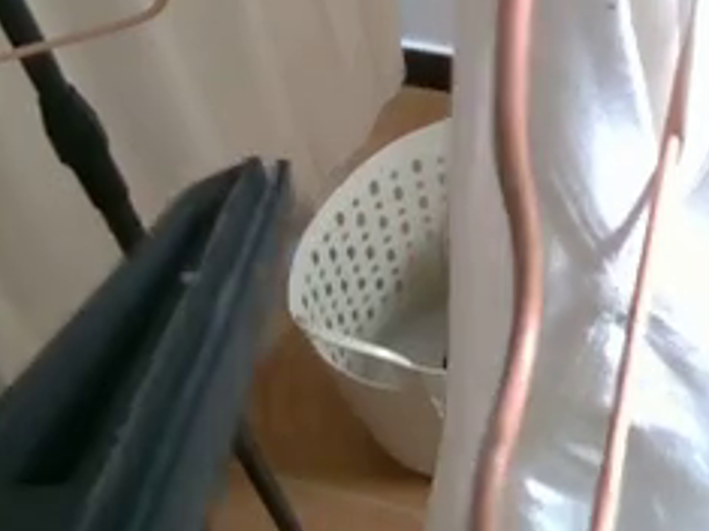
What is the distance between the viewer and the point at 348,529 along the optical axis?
1.408 metres

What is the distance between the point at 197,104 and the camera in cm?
130.0

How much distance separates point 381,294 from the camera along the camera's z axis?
148.4 centimetres

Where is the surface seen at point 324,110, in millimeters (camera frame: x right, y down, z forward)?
(-42, -259, 1657)

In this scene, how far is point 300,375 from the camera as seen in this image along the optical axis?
5.243 ft

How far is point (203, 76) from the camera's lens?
1.300 metres

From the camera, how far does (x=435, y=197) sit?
56.28 inches

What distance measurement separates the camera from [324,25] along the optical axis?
1.581 meters

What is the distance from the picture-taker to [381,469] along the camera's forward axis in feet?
4.792

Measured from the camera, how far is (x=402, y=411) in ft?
4.098
